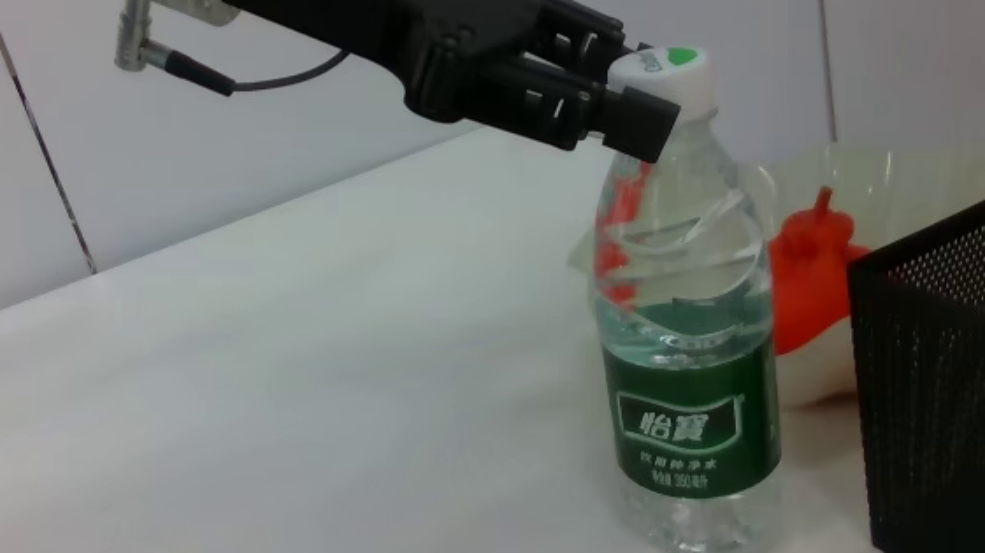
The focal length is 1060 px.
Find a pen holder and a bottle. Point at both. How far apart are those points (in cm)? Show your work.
Pen holder: pixel (917, 290), depth ≈ 31.2 cm
Bottle: pixel (682, 258), depth ≈ 33.6 cm
Gap across the image ≈ 6.3 cm
Depth gap = 33.6 - 31.2 = 2.4 cm
Straight-line distance = √(gap across the image² + depth gap²) = √(6.3² + 2.4²) = 6.7 cm
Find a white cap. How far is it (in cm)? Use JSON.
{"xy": [675, 74], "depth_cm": 32.2}
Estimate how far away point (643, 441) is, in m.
0.375
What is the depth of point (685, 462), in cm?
37.0
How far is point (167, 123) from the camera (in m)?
0.888
